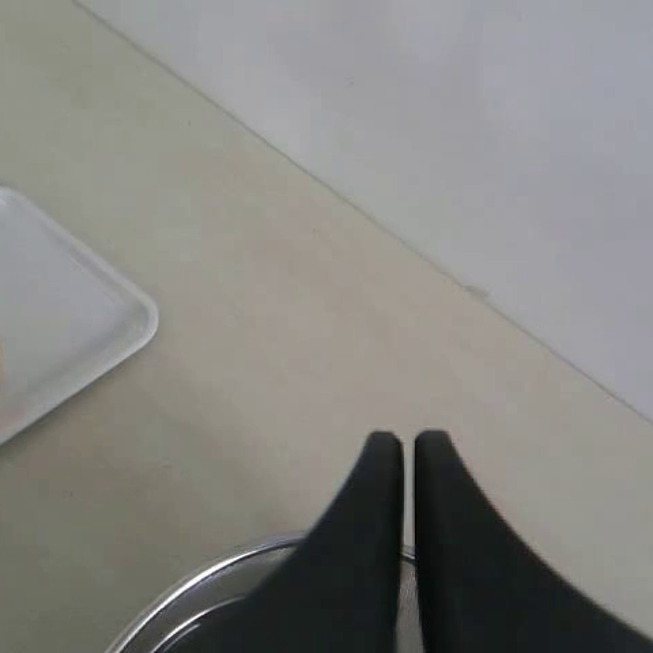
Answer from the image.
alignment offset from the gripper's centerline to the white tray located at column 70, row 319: left 20.7 cm, then down 8.2 cm
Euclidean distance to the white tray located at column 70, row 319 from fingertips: 35.8 cm
